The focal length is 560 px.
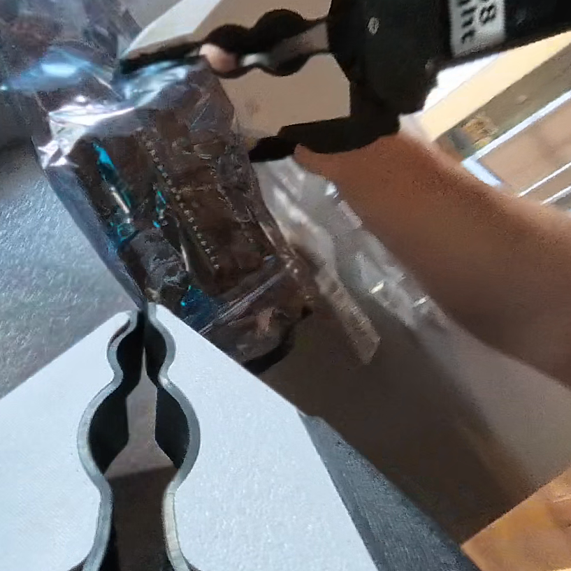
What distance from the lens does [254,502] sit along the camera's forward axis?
7.8cm

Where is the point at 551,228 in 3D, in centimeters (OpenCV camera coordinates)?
(15.1, -2.8, 40.2)

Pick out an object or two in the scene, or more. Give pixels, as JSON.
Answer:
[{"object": "clear plastic bag", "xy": [167, 194]}]

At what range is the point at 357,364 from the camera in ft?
1.105

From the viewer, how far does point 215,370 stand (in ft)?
0.350

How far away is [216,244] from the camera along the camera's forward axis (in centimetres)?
16.4

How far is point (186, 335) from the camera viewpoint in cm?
11.7

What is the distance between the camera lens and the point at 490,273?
40.2cm

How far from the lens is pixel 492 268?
40.0 centimetres

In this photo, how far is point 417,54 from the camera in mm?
288
